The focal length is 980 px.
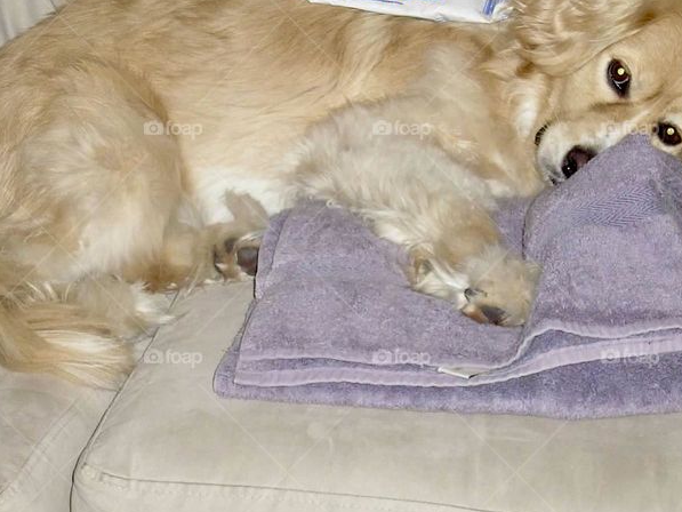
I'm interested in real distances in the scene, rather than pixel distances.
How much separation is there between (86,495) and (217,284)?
2.39 feet

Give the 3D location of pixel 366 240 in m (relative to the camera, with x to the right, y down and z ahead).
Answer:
(0.06, -0.04, 2.29)

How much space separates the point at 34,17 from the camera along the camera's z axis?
2.87 m

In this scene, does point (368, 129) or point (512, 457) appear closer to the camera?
point (512, 457)

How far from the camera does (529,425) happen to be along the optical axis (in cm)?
188

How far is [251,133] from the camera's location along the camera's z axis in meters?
2.67

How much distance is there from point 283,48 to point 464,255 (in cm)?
83

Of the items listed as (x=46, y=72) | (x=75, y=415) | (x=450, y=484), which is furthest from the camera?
(x=46, y=72)

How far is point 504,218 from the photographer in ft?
8.06

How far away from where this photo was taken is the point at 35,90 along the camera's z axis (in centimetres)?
250

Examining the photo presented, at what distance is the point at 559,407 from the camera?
187cm

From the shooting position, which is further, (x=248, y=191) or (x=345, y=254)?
(x=248, y=191)

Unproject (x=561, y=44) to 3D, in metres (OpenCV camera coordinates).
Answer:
(0.57, -0.55, 2.48)

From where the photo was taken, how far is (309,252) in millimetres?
2183

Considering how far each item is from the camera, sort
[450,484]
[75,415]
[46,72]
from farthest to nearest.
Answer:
[46,72], [75,415], [450,484]

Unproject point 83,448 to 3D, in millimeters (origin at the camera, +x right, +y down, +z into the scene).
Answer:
(-522, 390, 2040)

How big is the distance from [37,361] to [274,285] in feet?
1.78

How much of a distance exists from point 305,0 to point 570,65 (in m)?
0.75

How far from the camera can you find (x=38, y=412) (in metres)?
2.09

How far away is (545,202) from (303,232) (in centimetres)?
55

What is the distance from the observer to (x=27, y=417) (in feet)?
6.81

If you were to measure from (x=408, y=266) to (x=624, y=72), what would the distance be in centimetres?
72

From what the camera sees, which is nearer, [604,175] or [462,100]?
[604,175]
